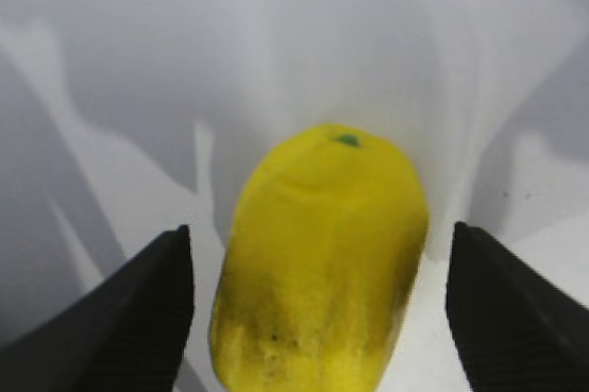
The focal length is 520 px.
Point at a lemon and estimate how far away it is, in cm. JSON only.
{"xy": [320, 271], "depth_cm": 9.8}
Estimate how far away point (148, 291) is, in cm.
9.3
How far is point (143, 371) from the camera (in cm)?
9.2
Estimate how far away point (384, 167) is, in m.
0.109
